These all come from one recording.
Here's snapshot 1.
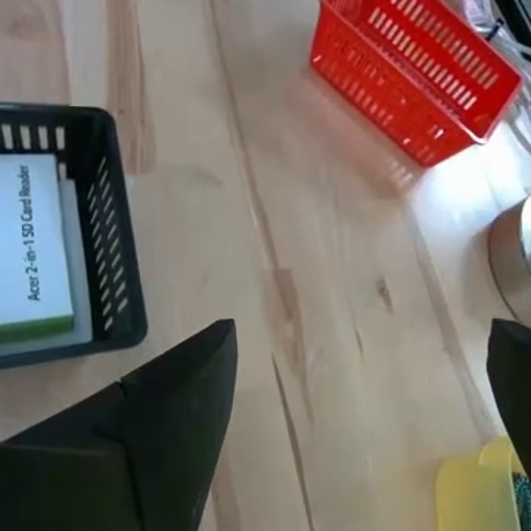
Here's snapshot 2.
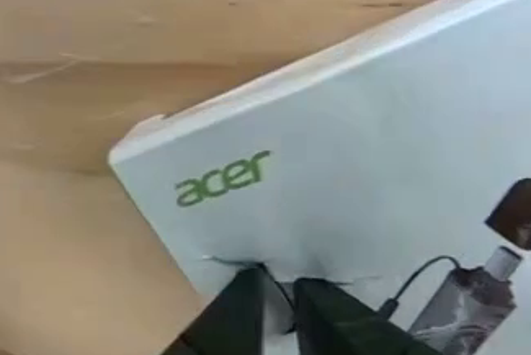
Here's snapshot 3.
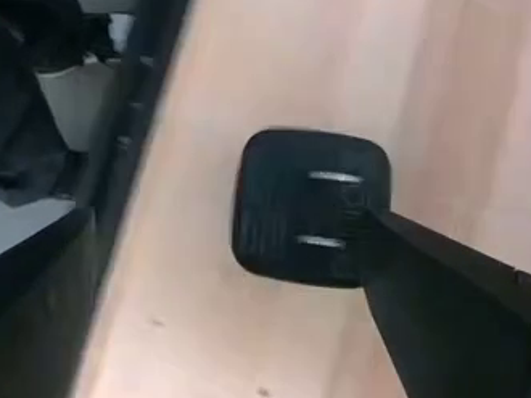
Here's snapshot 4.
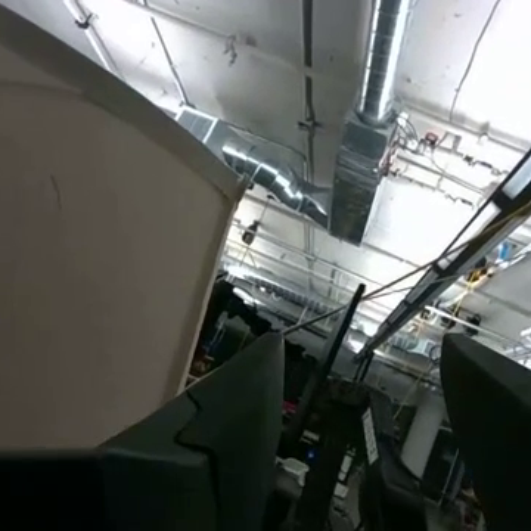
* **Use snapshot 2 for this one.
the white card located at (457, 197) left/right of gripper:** right
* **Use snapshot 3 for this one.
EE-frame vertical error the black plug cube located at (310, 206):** 0.4 cm up
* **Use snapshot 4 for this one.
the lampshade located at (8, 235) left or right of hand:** left
